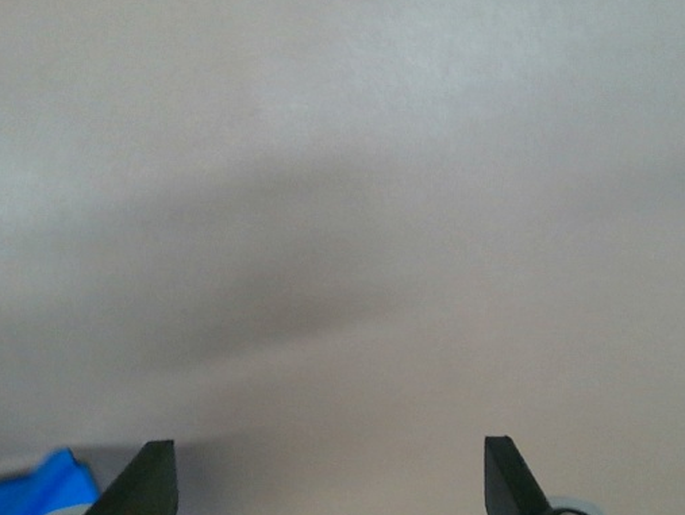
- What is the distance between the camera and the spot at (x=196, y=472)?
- 502 mm
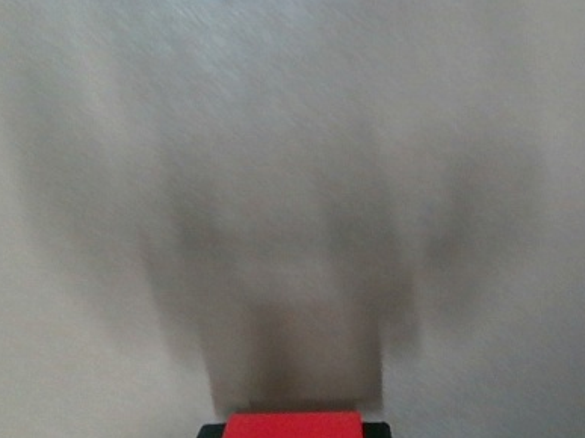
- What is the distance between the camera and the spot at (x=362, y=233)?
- 164 mm
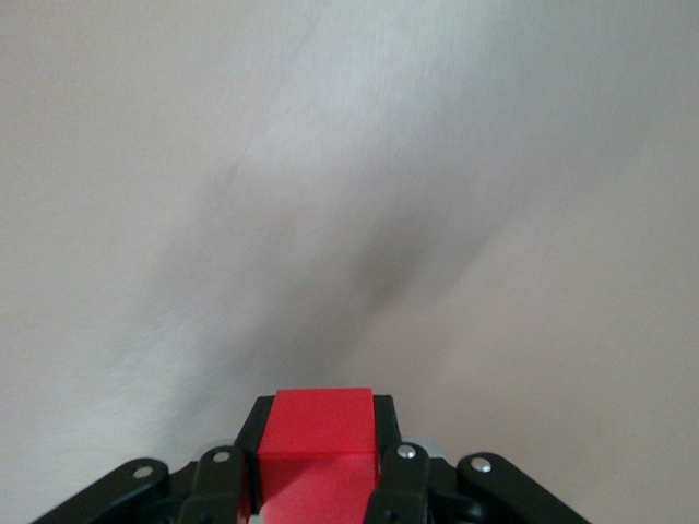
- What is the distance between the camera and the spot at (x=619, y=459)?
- 264 mm
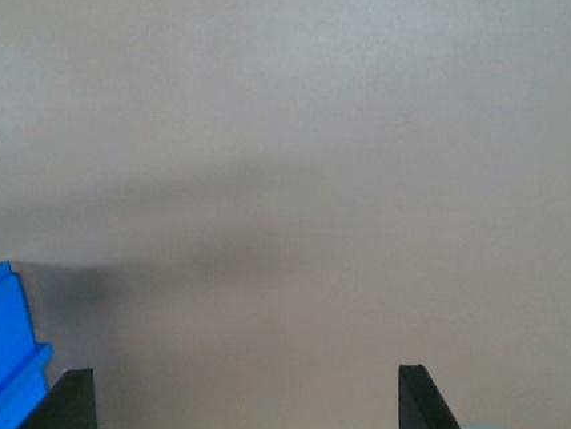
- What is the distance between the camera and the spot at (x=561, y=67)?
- 575 mm
